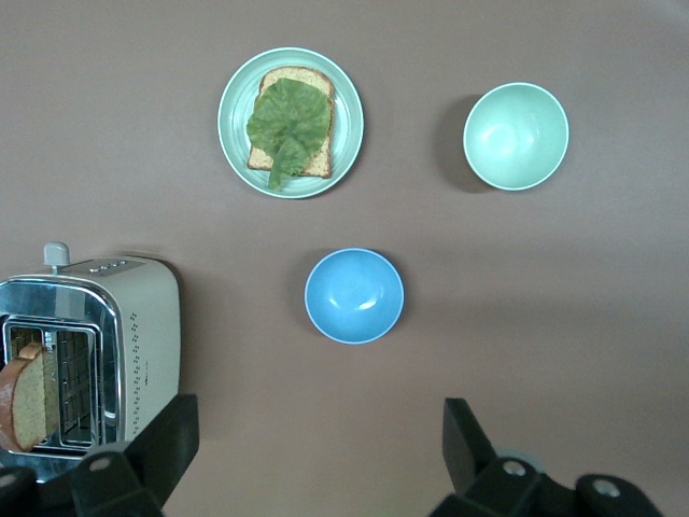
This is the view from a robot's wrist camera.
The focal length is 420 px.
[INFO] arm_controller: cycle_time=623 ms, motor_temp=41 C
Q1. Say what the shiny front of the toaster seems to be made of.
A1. Polished metal.

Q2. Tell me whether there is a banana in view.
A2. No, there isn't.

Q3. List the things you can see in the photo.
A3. There is a toaster holding a slice of bread, a plate with bread and a green leaf on it, a green bowl, a blue bowl and two dark gripper fingers.

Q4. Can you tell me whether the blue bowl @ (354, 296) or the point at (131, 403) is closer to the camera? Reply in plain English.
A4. The blue bowl @ (354, 296) and the point at (131, 403) differ in depth, and the closer of them is the point at (131, 403).

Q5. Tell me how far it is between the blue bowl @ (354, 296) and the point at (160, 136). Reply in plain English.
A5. A straight line from the blue bowl @ (354, 296) to the point at (160, 136) would be 0.365 m long.

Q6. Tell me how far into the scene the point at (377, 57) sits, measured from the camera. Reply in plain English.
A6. The estimated depth of the point at (377, 57) from the camera is 0.575 m.

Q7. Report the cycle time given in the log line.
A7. The cycle time is 623 ms.

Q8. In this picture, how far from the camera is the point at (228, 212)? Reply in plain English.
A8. In camera coordinates, the point at (228, 212) has a depth of 0.613 m.

